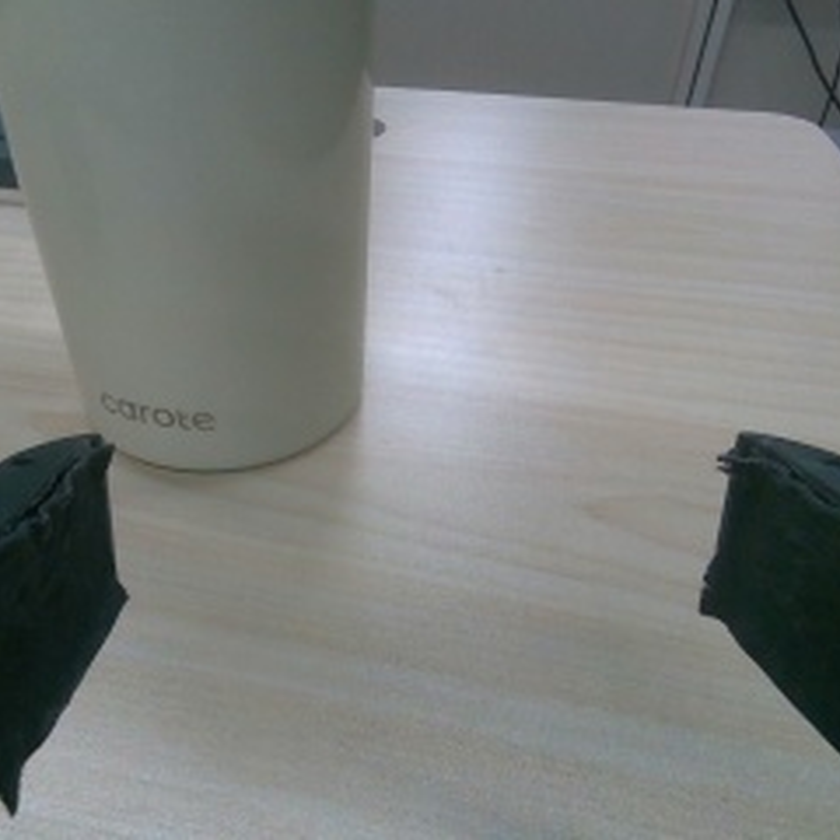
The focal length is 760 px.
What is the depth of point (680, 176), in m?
0.350
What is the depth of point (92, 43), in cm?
12.8
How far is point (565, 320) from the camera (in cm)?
24.7
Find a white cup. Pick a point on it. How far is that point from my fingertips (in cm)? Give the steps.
Where the fingertips would meet: pixel (401, 464), depth ≈ 11.2 cm
White cup: pixel (187, 106), depth ≈ 13.5 cm
Ahead = object depth − fingertip depth = 13.5 − 11.2 = 2.3 cm
Right of the fingertips ≈ -3.6 cm
Down from the fingertips ≈ -6.2 cm
Distance = √(ahead² + right² + down²) = √(2.3² + (-3.6)² + (-6.2)²) = 7.5 cm
